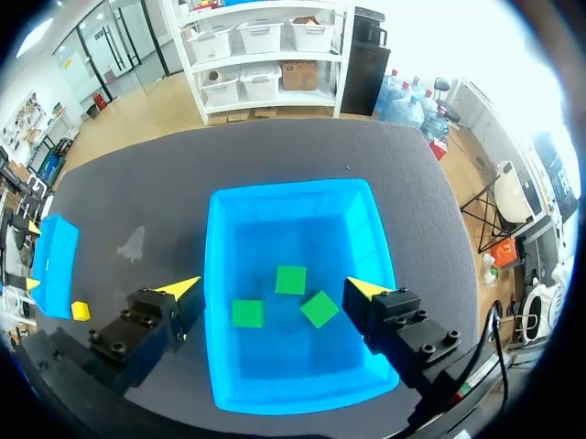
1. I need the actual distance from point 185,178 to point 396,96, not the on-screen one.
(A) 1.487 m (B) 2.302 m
(A)
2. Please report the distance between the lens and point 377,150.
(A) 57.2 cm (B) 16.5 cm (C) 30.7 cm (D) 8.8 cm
(C)
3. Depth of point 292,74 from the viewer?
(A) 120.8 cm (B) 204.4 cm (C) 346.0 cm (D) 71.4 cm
(A)
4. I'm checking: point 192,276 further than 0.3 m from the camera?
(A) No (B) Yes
(A)
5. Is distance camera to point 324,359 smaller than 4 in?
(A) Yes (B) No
(B)
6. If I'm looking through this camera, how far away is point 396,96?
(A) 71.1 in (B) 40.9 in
(B)
